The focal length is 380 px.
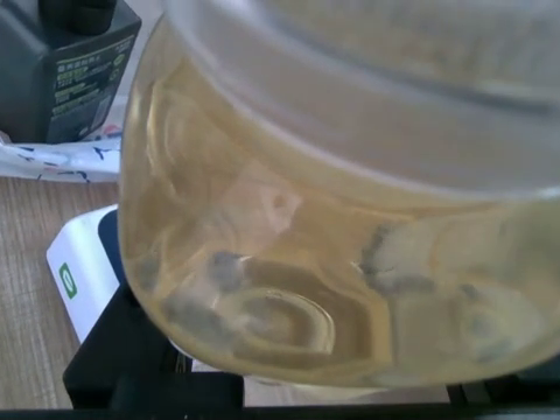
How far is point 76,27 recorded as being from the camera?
0.18 meters

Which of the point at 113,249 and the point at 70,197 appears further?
the point at 70,197

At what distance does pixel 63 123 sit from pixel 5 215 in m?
0.07

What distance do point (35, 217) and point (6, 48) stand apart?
99 millimetres

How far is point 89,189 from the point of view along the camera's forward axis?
0.25 meters

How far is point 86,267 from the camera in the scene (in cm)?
19.2

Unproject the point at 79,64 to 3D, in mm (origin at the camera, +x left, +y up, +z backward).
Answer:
(102, 74, -191)

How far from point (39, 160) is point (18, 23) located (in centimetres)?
6.4

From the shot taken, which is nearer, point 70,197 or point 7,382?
point 7,382

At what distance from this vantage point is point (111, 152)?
21.3 centimetres

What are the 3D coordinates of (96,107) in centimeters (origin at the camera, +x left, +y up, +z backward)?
(11.8, 6.5, -24.0)

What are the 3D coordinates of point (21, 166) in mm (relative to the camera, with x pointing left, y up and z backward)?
(136, 23, -195)

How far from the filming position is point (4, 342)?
198 mm

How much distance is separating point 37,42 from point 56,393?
0.18m

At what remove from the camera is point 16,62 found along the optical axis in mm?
183

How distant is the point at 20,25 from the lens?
174 mm

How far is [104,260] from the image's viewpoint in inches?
7.58

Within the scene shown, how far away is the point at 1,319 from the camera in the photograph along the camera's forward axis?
0.20 meters

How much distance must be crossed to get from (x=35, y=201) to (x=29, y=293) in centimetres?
5.8

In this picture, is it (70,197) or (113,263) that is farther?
(70,197)
